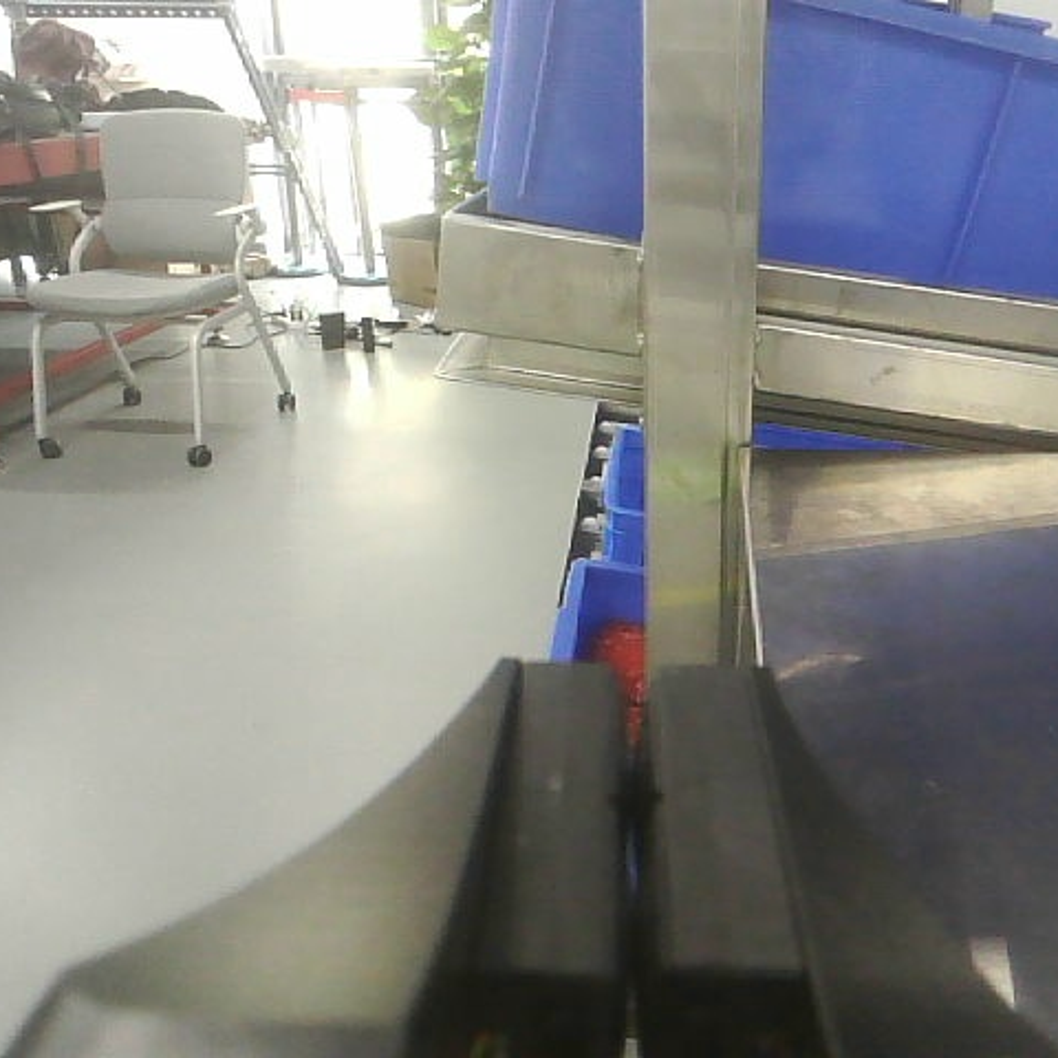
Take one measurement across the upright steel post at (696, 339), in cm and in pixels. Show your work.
Real span ~ 6.2 cm
Endpoints: (643, 339), (754, 340)
Span in pixels = sqrt((754 - 643)**2 + (340 - 339)**2) = 111 px
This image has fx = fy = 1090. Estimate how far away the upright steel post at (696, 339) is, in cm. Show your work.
Distance from the camera = focal length * real span / span in pixels = 1090 * 6.2 / 111 = 60.9 cm
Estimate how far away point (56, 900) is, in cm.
129.1
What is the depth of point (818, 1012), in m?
0.066
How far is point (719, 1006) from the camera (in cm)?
7.2
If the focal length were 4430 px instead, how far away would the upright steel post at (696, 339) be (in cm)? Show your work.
Distance from the camera = focal length * real span / span in pixels = 4430 * 6.2 / 111 = 247.4 cm
